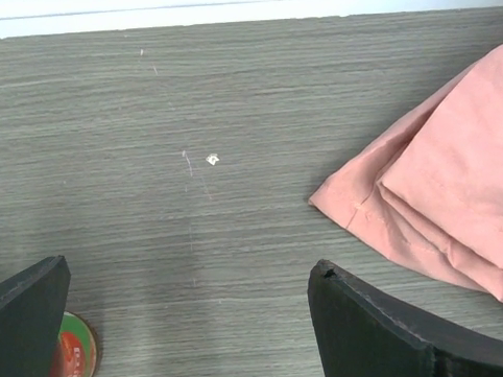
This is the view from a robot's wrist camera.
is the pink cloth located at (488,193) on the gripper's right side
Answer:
yes
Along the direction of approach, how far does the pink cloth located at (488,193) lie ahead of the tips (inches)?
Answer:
3.2 in forward.
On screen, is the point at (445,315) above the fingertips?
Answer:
No.
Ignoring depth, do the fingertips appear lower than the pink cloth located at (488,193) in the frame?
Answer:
Yes.
